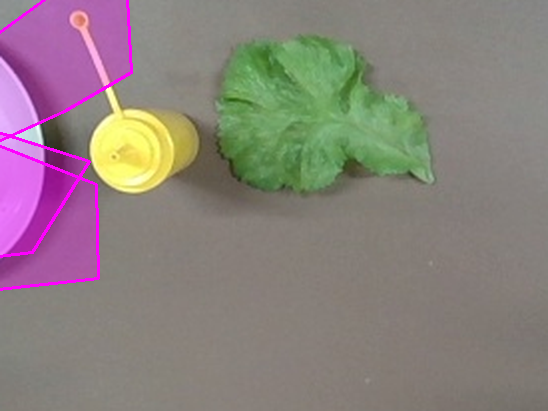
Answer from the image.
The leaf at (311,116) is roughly 14.5 centimeters across.
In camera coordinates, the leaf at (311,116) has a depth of 56.9 centimeters.
